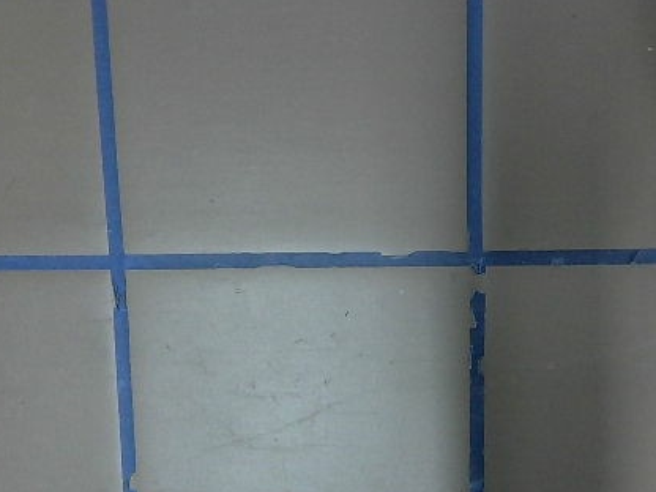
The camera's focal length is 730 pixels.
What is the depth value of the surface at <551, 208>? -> 46.7 cm
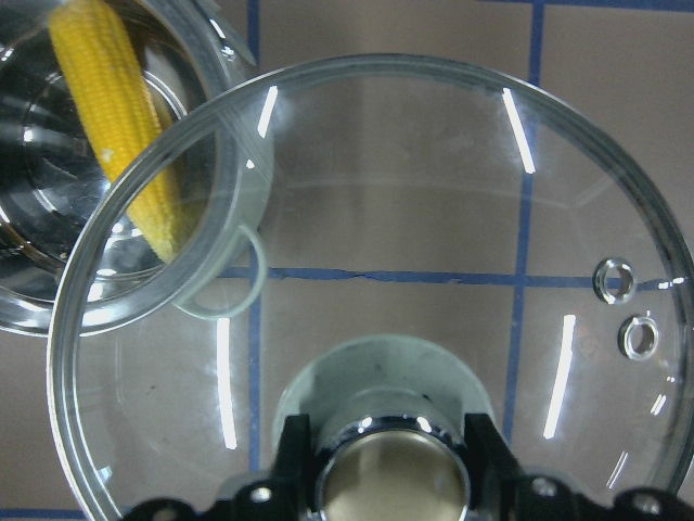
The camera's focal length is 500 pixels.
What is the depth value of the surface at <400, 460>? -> 12.8 cm
